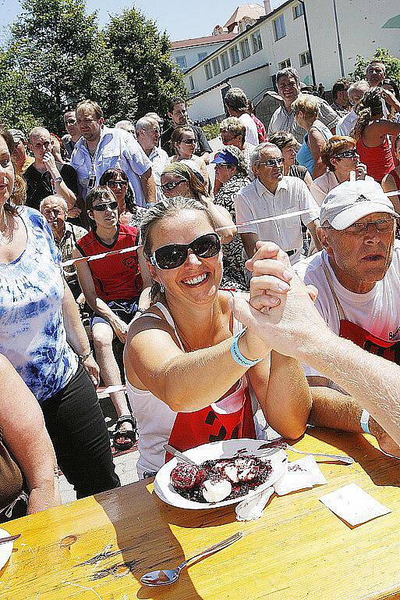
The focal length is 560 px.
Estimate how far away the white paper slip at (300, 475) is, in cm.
173.6
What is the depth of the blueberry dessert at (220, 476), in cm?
173.0
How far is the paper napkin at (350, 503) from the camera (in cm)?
156.2
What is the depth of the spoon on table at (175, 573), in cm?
141.2
